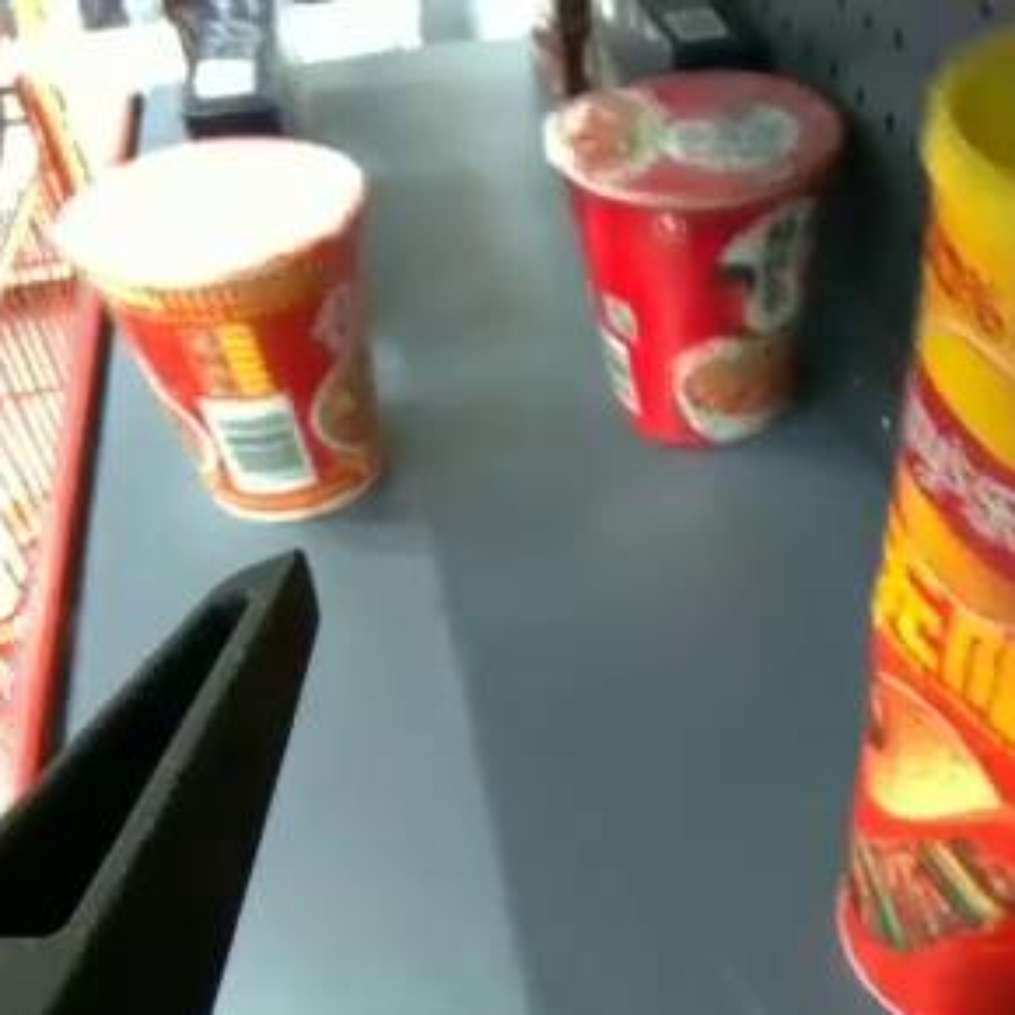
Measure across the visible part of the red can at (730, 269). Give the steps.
True size ≈ 12.6 cm
Opposite edges: (676, 76), (772, 416)
Size in pixels = sqrt((772 - 676)^2 + (416 - 76)^2) = 353 px
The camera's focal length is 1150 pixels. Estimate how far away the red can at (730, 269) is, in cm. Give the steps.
Depth = focal length * true size / size in pixels = 1150 * 12.6 / 353 = 41.0 cm
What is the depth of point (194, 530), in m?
0.421
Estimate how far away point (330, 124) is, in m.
0.652
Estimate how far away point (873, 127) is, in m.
0.381
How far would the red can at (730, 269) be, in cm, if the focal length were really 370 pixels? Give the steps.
Depth = focal length * true size / size in pixels = 370 * 12.6 / 353 = 13.2 cm
